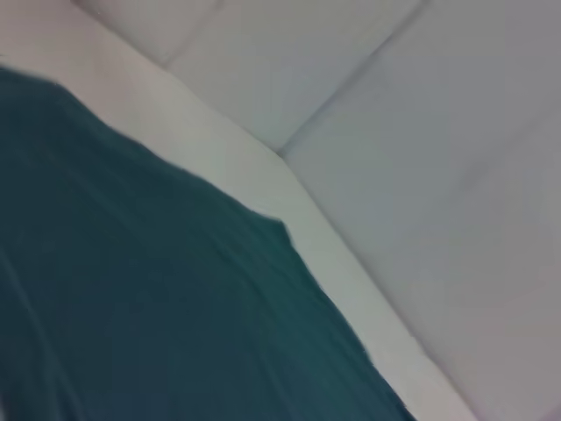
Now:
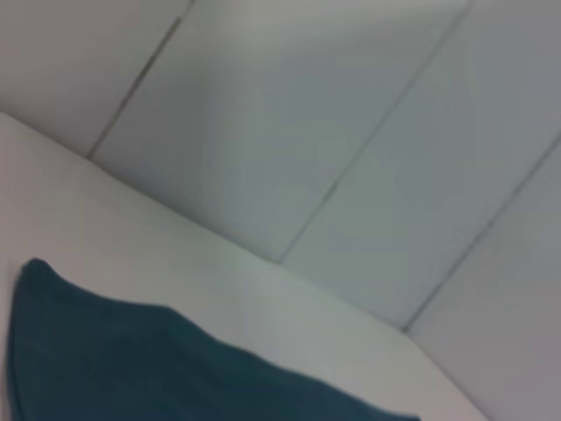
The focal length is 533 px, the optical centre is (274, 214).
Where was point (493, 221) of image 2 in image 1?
[371, 55]
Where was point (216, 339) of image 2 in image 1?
[102, 117]
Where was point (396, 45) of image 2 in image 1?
out of view
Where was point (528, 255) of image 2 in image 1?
[393, 90]
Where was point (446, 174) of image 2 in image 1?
[339, 0]
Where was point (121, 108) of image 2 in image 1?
out of view
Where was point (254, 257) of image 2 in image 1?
[140, 54]
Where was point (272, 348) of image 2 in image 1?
[154, 136]
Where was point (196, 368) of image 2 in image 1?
[84, 136]
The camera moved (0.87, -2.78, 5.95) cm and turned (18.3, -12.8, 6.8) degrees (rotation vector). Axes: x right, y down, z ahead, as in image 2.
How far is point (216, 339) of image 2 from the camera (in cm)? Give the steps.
In image 1: (102, 117)
Lens distortion: small
Without the rotation = (102, 117) rotated by (-18.3, 12.8, -6.8) degrees = (228, 303)
Parallax in y = 303 - 339 = -36 px
Pixels from centre = 303 - 214 = 89 px
Depth = (focal length * move down - pixels from centre * move ahead) / parallax = (533 * (-2.78) - 89 * 5.95) / (-36) = (-1481.74 - 529.55) / (-36) = -2011.29 / (-36) = 55.9 cm
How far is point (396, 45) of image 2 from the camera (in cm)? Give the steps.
In image 1: out of view, so can't triangulate
Estimated depth ≈ 93.1 cm
